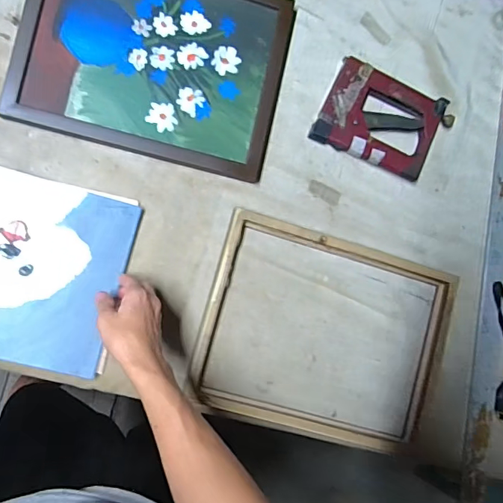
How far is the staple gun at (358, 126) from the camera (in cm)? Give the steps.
Edge pixels: (335, 75), (451, 128)
Physical size ~ 18.1 cm
Size in pixels = sqrt((451 - 335)**2 + (128 - 75)**2) = 128 px
Focal length ~ 440 px
Distance = focal length * physical size / size in pixels = 440 * 18.1 / 128 = 62.2 cm
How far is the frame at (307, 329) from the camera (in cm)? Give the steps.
Edge pixels: (206, 302), (437, 369)
Physical size ~ 32.9 cm
Size in pixels = sqrt((437 - 206)**2 + (369 - 302)**2) = 241 px
Distance = focal length * physical size / size in pixels = 440 * 32.9 / 241 = 60.1 cm
